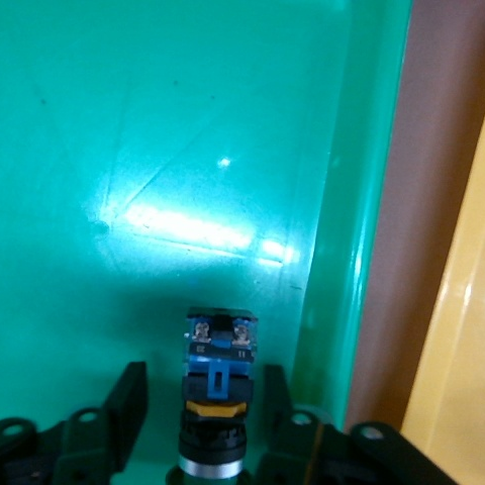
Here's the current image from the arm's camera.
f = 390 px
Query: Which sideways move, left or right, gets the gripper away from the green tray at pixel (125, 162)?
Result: right
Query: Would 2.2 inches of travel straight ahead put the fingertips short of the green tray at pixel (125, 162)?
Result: no
